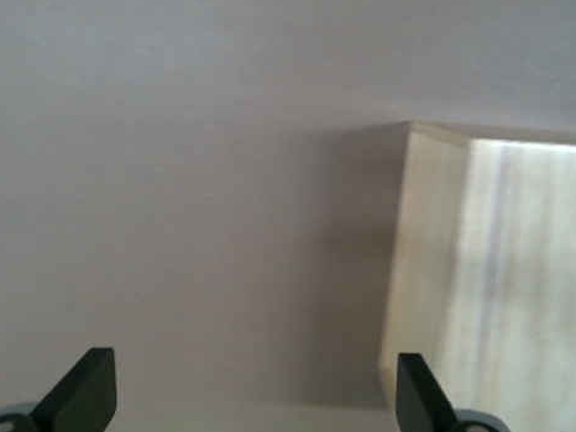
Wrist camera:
Q1. Relative to the camera, is point 537,240 farther off than point 412,186?
A1. no

Q2. Which is nearer in depth, point 443,103 or point 365,384?
A2. point 443,103

Q3. camera to point 121,226 distance pls
In m, please. Digits only.
A3. 0.625

Q4. Is point 414,379 at less than 0.3 m from the camera?
A4. yes

Q5. What is the Euclidean distance between point 414,379 and point 270,253? In m, please. Digits only.
A5. 0.503

